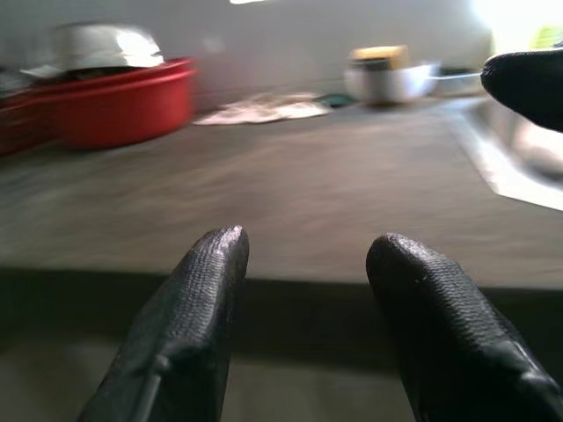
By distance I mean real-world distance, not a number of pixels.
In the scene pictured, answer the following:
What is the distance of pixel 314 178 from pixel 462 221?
0.146 metres

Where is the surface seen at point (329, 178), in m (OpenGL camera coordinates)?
(0.042, 0.029, -0.338)

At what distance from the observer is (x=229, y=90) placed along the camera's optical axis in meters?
0.764

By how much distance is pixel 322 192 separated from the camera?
31.1 centimetres

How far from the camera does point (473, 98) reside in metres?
0.547

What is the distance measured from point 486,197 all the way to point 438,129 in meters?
0.194

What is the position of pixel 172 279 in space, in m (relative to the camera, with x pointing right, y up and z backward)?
(-0.022, -0.014, -0.069)

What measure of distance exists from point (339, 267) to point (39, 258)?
0.238 m

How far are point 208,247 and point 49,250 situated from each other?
0.277 m

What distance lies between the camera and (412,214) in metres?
0.253

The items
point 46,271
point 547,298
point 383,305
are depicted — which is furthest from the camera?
point 46,271

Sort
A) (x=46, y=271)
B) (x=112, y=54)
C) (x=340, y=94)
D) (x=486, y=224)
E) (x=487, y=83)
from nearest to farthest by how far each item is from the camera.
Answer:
(x=487, y=83), (x=486, y=224), (x=46, y=271), (x=112, y=54), (x=340, y=94)

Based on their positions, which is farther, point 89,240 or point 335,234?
point 89,240

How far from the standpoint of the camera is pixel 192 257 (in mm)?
75

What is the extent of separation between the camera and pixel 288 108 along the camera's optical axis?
63.7cm

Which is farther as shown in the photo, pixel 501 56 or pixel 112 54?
pixel 112 54

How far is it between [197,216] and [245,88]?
1.702 ft

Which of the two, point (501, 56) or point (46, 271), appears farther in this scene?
point (46, 271)

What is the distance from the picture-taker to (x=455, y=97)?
565 millimetres

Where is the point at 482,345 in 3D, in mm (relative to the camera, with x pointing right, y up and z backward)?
(31, -22, -56)

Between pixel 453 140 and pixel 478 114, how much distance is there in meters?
0.116

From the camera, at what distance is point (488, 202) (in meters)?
0.252

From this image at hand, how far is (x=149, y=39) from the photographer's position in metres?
0.593
